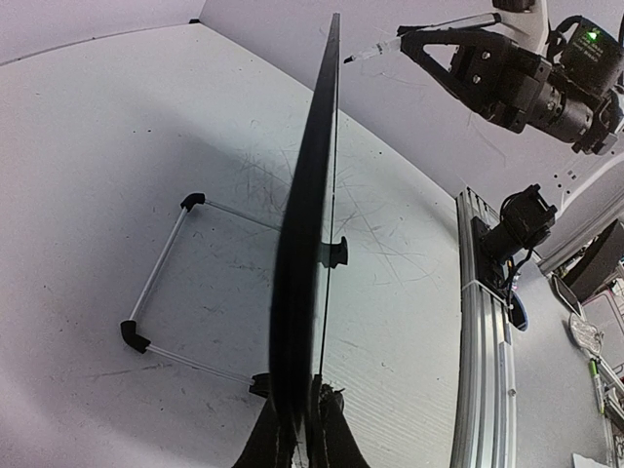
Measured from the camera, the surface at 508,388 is 34.2 centimeters away.
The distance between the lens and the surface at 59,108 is 29.7 centimeters.
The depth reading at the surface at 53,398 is 15.1 centimeters.
